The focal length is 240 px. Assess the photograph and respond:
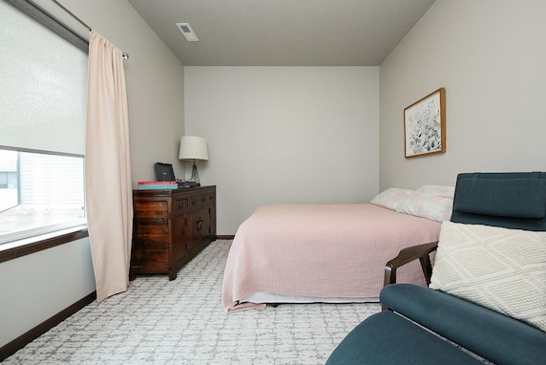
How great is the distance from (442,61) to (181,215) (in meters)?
3.16

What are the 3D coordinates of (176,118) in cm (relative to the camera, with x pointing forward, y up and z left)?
(372, 99, 147)

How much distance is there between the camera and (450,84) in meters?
2.21

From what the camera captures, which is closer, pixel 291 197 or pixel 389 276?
pixel 389 276

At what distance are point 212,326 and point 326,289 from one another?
0.87 m

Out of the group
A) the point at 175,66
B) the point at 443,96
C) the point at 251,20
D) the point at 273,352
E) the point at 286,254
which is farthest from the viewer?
the point at 175,66

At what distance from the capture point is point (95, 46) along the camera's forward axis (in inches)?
81.2

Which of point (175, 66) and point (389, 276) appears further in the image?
point (175, 66)

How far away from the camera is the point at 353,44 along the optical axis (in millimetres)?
3214

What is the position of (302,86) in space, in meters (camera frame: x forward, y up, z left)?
(3.90, 1.58, -0.49)

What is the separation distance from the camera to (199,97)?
13.1ft

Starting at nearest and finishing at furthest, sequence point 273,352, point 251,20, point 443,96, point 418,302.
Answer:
point 418,302 → point 273,352 → point 443,96 → point 251,20

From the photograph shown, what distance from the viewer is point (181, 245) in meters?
2.67

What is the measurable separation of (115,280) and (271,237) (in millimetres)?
1471

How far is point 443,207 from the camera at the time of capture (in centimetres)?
193

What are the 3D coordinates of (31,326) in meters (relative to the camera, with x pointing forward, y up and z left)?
(1.59, -0.91, 1.52)

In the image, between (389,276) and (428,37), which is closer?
(389,276)

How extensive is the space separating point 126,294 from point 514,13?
3700 millimetres

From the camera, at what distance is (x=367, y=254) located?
70.0 inches

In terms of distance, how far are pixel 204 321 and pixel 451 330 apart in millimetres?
1506

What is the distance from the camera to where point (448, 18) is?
7.27 feet

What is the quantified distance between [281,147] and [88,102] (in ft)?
8.40

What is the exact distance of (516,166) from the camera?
5.18 ft
